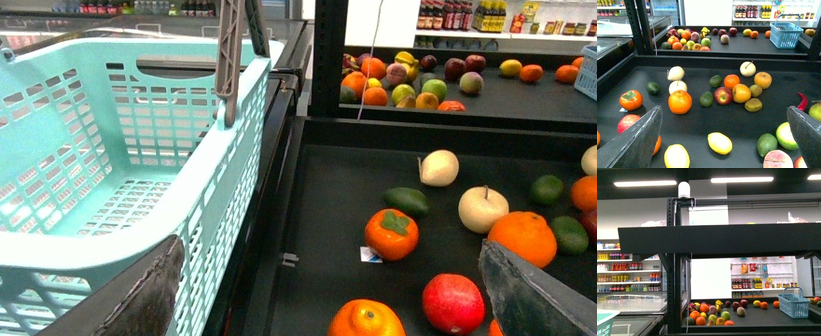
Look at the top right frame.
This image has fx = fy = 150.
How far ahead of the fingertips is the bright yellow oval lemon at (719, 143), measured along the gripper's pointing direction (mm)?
Approx. 243 mm.
